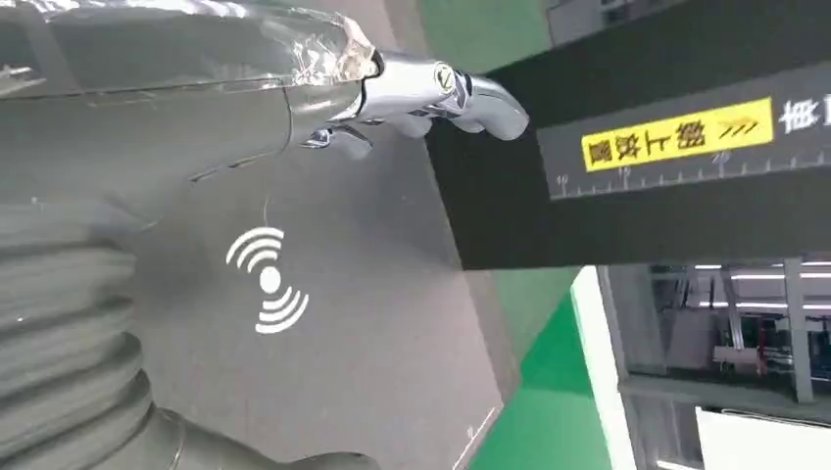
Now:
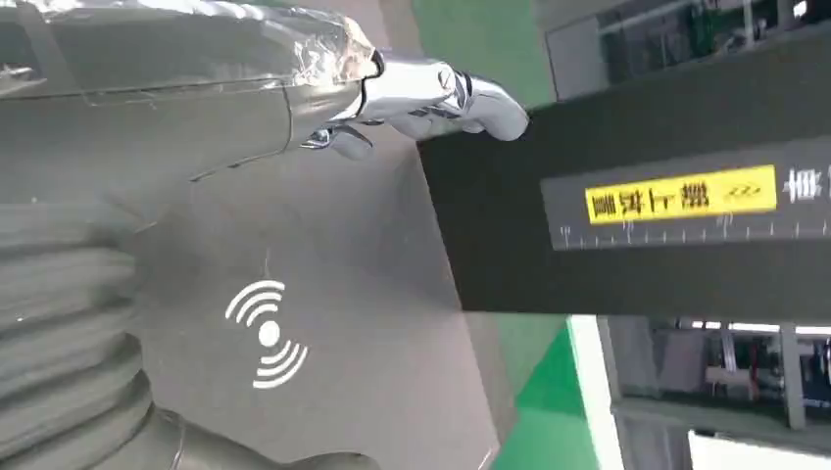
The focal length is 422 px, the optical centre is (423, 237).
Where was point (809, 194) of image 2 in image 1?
[805, 125]
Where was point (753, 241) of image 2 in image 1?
[749, 178]
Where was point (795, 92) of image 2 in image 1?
[792, 18]
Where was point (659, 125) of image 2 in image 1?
[654, 65]
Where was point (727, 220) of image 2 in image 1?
[723, 158]
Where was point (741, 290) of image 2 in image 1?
[738, 229]
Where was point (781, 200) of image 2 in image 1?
[777, 133]
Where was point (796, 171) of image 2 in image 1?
[792, 104]
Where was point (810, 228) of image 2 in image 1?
[807, 160]
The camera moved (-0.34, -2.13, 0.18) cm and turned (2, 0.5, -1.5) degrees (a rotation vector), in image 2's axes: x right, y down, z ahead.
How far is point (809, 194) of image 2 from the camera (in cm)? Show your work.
In image 1: (805, 125)
Lens distortion: small
Corrected for the turn = (805, 125) rotated by (-2, -0.5, 1.5) degrees = (798, 151)
Parallax in y = 151 - 194 = -43 px
Pixels from centre = 151 - 237 = -86 px
Depth = (focal length * move down - pixels from centre * move ahead) / parallax = (422 * (-2.13) - (-86) * 0.18) / (-43) = (-898.86 - (-15.48)) / (-43) = -883.38 / (-43) = 20.5 cm
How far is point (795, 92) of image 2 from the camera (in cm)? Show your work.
In image 1: (792, 18)
Lens distortion: small
Corrected for the turn = (792, 18) rotated by (-2, -0.5, 1.5) degrees = (785, 47)
Parallax in y = 47 - 92 = -45 px
Pixels from centre = 47 - 237 = -190 px
Depth = (focal length * move down - pixels from centre * move ahead) / parallax = (422 * (-2.13) - (-190) * 0.18) / (-45) = (-898.86 - (-34.2)) / (-45) = -864.66 / (-45) = 19.2 cm
